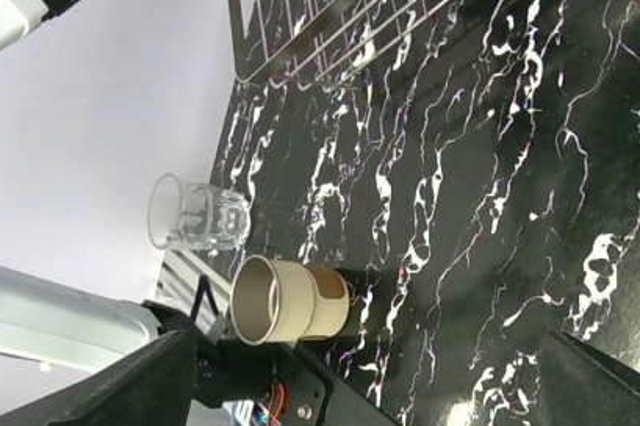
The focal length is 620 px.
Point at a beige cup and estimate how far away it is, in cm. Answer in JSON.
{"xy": [284, 301], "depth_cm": 50.9}
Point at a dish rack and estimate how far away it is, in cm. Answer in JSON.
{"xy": [340, 0], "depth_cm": 42.1}
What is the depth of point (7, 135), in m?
0.69
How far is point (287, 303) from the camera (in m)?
0.51
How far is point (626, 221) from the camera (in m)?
0.38
